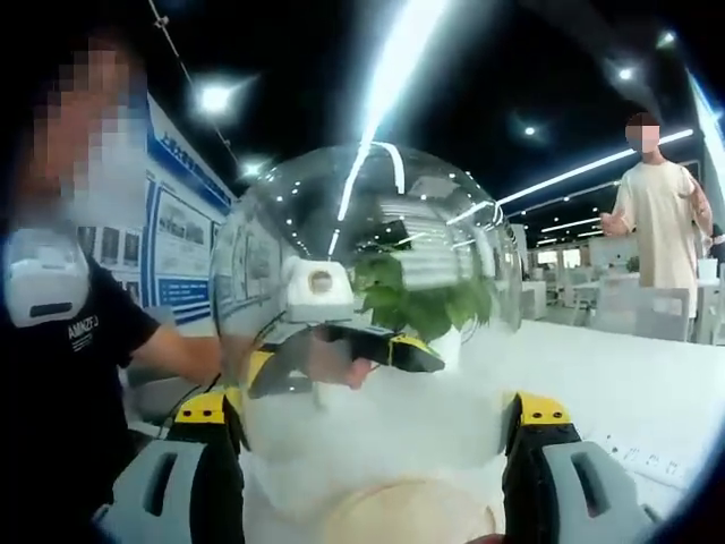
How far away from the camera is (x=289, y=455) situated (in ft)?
0.205

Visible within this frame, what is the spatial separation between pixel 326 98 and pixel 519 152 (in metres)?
2.679

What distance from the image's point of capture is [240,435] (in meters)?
0.070

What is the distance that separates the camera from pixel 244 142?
2.363 meters

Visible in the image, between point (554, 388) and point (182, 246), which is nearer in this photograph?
point (554, 388)

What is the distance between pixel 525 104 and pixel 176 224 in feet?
12.621

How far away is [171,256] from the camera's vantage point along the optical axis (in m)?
1.593

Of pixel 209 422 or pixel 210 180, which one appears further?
pixel 210 180

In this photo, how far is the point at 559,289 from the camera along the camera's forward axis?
3871 mm

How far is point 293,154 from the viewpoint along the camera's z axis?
2.819 meters

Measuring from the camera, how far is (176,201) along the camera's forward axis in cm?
161.6

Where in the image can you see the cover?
(368, 319)

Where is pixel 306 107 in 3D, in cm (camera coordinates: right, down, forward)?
(-70.8, -182.2, 197.9)

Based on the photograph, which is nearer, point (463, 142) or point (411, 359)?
point (411, 359)

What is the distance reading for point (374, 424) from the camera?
65 mm

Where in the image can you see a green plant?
(419, 297)

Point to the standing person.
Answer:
(660, 232)

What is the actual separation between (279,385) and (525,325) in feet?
3.698

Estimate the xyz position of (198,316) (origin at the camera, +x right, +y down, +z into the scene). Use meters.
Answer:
(-1.861, 0.402, 2.033)

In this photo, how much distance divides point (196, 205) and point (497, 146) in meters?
3.877

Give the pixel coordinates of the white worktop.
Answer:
(636, 397)
